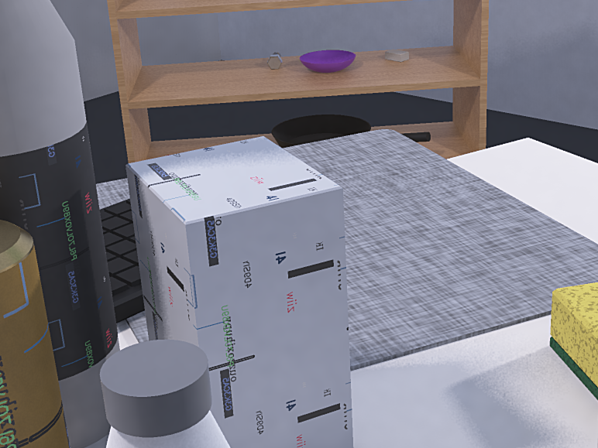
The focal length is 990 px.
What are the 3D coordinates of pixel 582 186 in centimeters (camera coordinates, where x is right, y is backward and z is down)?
(21.0, -73.8, -2.8)

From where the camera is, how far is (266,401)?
424 millimetres

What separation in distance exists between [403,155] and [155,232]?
422mm

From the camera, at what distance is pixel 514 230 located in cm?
66.6

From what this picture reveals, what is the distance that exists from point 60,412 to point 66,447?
0.054ft

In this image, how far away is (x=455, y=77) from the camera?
218.4cm

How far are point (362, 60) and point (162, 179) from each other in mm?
1989

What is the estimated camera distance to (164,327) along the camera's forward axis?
445 millimetres

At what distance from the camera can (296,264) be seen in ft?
1.333

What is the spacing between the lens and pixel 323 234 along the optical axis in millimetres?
407

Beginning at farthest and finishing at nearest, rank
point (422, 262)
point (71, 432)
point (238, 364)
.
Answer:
point (422, 262)
point (71, 432)
point (238, 364)

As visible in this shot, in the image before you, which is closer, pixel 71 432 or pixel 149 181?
pixel 149 181

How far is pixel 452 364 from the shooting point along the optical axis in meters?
0.523

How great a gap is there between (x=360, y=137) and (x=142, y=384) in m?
0.614

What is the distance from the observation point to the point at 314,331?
42.2cm

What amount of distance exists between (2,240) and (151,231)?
0.075 metres

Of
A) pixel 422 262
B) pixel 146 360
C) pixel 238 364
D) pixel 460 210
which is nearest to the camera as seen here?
pixel 146 360

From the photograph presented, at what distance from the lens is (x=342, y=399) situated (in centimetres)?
44.2

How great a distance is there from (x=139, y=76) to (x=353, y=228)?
1.742m

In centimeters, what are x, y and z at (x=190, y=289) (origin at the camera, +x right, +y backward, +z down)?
(-4.3, -39.2, 2.6)

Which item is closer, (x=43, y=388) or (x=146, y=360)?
(x=146, y=360)

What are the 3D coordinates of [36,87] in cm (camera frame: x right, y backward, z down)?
(-10.7, -40.6, -5.6)
